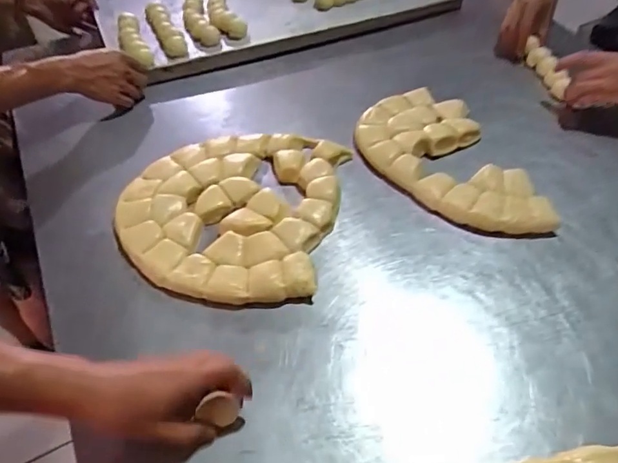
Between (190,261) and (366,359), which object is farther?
(190,261)

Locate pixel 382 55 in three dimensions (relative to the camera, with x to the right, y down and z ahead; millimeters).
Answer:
(140, -334, 952)

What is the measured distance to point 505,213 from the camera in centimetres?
66.0

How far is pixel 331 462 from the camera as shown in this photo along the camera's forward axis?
49.1 centimetres

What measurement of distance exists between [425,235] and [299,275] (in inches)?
7.36

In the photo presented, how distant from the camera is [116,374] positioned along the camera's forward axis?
46.1 cm

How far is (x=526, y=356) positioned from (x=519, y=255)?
5.52 inches

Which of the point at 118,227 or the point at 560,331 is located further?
the point at 118,227

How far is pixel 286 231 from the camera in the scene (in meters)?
0.648

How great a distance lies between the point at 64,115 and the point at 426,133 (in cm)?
56.9

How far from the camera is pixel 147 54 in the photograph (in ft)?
2.999

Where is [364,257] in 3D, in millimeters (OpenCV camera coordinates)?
(71, 34, 647)

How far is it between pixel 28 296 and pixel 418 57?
33.38 inches

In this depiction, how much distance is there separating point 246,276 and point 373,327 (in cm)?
16.2

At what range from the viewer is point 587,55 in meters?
0.757

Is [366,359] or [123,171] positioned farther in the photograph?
[123,171]

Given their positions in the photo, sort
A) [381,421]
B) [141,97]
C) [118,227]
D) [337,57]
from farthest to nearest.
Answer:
1. [337,57]
2. [141,97]
3. [118,227]
4. [381,421]

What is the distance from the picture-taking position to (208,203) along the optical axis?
2.240ft

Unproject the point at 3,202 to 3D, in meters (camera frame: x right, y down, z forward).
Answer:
(-0.504, -0.047, 0.830)

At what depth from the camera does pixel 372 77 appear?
93.4cm

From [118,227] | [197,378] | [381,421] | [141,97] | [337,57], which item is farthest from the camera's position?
[337,57]

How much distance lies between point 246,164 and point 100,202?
0.681ft

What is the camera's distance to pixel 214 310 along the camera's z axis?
0.597 m
